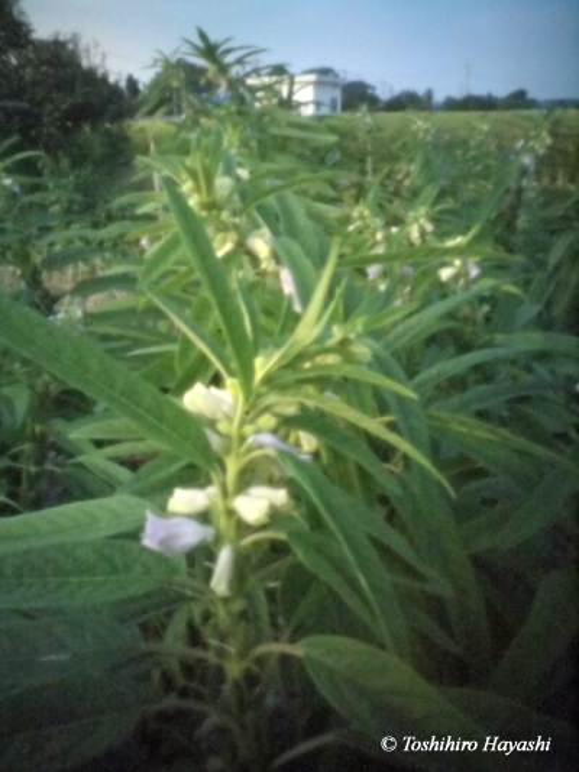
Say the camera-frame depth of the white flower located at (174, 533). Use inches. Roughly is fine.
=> Around 20 in.
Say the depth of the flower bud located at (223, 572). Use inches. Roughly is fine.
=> Around 21 in.
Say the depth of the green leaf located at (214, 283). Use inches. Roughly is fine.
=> Around 21 in.
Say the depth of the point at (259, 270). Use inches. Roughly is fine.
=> Around 27 in.
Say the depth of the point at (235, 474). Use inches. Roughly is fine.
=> Around 21 in.
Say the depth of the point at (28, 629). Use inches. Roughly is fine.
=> Around 22 in.
